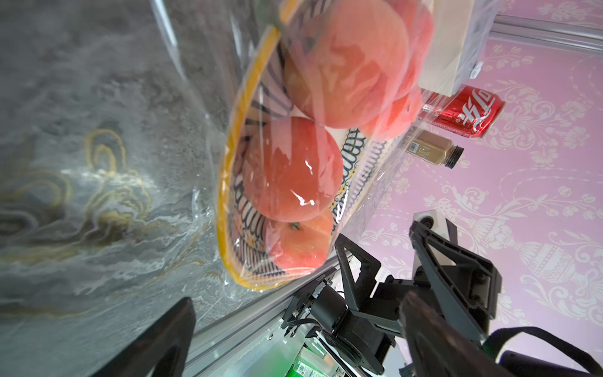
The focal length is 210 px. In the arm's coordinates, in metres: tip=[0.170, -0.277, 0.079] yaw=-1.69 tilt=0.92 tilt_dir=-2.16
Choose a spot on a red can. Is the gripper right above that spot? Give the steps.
Red can: at (465, 114)
Going straight down, the gripper lands at: (213, 219)
Gap right in the picture ≈ 0.355 m
Gap up in the picture ≈ -0.063 m (measured in the arm's xy plane; from this camera angle, the point appears above the landing spot)
Picture right, in the arm's axes = (cos(yaw), sin(yaw)) = (cos(-1.69), sin(-1.69)) = (-0.119, -0.993)
Picture up, in the arm's axes = (-sin(yaw), cos(yaw)) = (0.993, -0.119)
Move = gap right × picture right + gap up × picture up = 0.355 × (-0.119, -0.993) + (-0.063) × (0.993, -0.119) = (-0.105, -0.345) m
Goal = tip + move = (0.170, -0.277) + (-0.105, -0.345) = (0.065, -0.622) m
Length of the move = √((-0.105)² + (-0.345)²) = 0.361 m
Lined up (within 0.02 m)? 0.361 ≥ 0.02, so no
